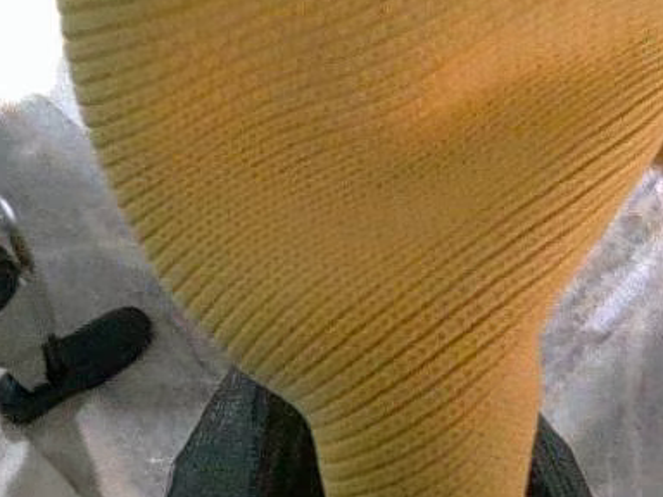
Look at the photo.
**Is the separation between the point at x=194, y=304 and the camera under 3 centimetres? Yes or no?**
no

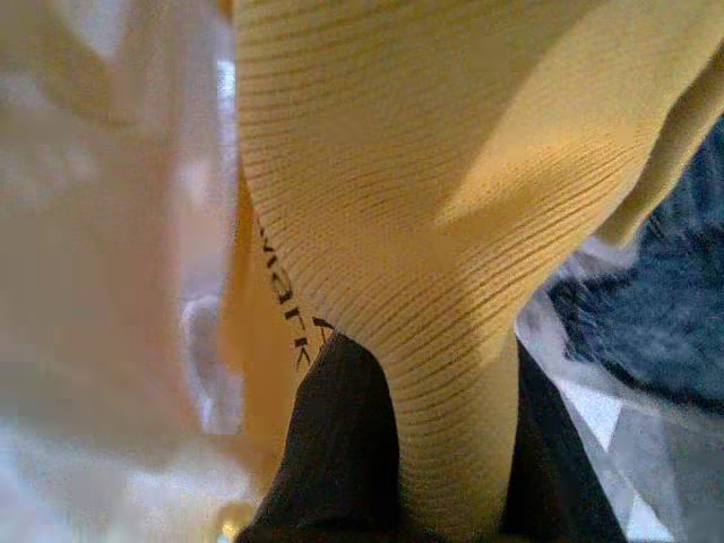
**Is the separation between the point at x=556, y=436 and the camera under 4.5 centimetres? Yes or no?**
no

